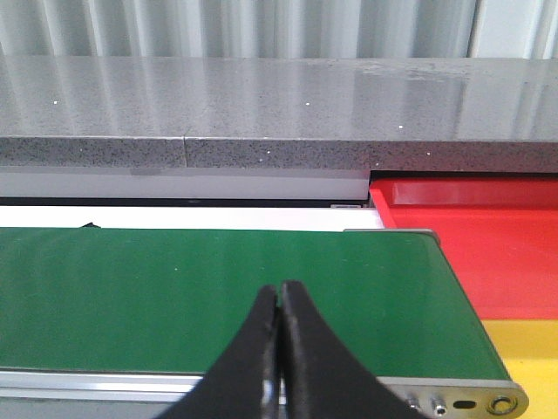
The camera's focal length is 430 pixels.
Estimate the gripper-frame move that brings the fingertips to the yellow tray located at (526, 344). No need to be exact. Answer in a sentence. The move that takes the tool tip to the yellow tray located at (526, 344), in its own frame, is 183 millimetres to the right, 145 millimetres down and 170 millimetres forward.
